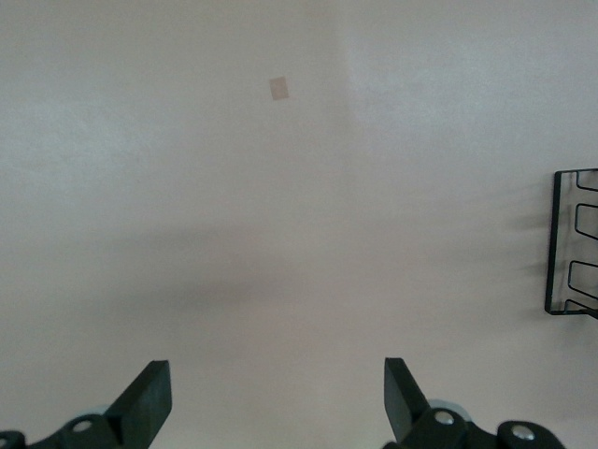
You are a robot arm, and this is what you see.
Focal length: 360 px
How much distance separates the camera from the surface at (101, 409)? Answer in cm.
62.3 cm.
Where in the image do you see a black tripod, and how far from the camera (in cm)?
No black tripod visible.
Report the depth value at the rack. Answer in cm.
56.3 cm.
